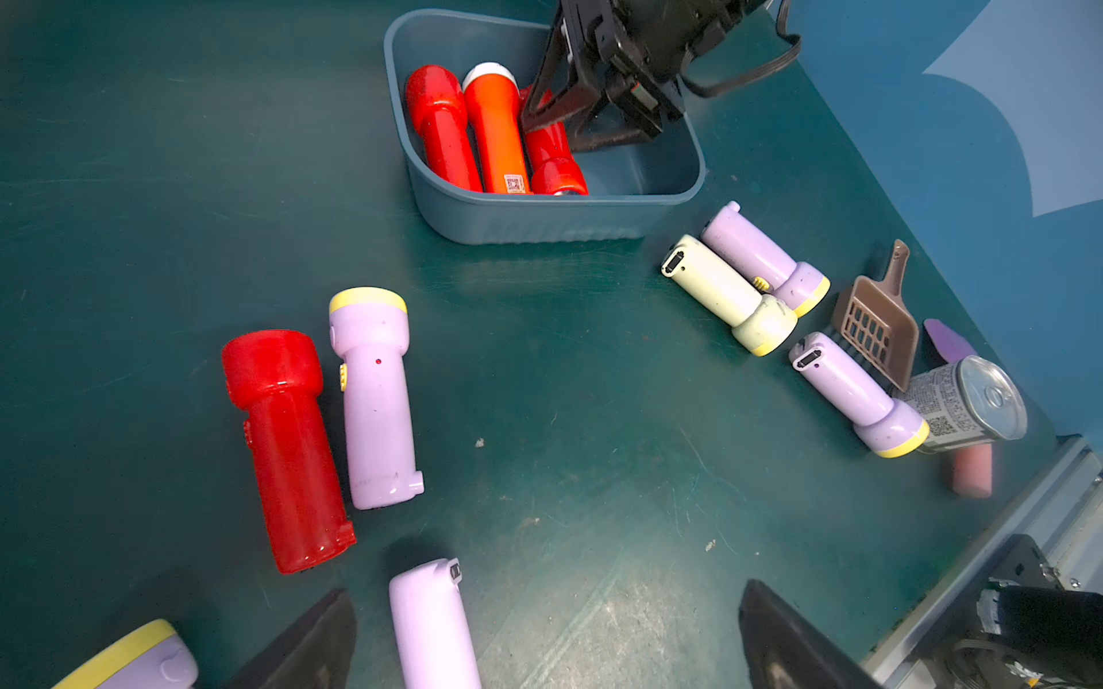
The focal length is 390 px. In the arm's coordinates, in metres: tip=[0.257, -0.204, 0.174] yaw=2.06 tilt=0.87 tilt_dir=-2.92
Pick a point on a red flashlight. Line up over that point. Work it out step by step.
Red flashlight: pixel (270, 362)
Spot straight below the gripper: (470, 539)
Gap right in the picture ≈ -0.112 m
Gap up in the picture ≈ 0.083 m
Picture right, in the arm's axes = (cos(yaw), sin(yaw)) = (cos(2.06), sin(2.06)) = (-0.470, 0.883)
Picture up, in the arm's axes = (-sin(yaw), cos(yaw)) = (-0.883, -0.470)
Move = gap right · picture right + gap up · picture up = -0.112 · (-0.470, 0.883) + 0.083 · (-0.883, -0.470) = (-0.021, -0.138) m
Goal = tip + move = (0.257, -0.204) + (-0.021, -0.138) = (0.236, -0.342) m
Length of the move = √((-0.021)² + (-0.138)²) = 0.140 m
Lined up to begin with (within 0.02 m)? 0.140 ≥ 0.02, so no
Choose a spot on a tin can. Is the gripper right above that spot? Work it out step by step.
Tin can: pixel (967, 398)
Spot straight below the gripper: (470, 539)
Gap right in the picture ≈ 0.397 m
Gap up in the picture ≈ 0.097 m
Picture right, in the arm's axes = (cos(yaw), sin(yaw)) = (cos(2.06), sin(2.06)) = (-0.470, 0.883)
Picture up, in the arm's axes = (-sin(yaw), cos(yaw)) = (-0.883, -0.470)
Move = gap right · picture right + gap up · picture up = 0.397 · (-0.470, 0.883) + 0.097 · (-0.883, -0.470) = (-0.272, 0.305) m
Goal = tip + move = (0.257, -0.204) + (-0.272, 0.305) = (-0.015, 0.101) m
Length of the move = √((-0.272)² + 0.305²) = 0.409 m
Lined up (within 0.02 m)? 0.409 ≥ 0.02, so no
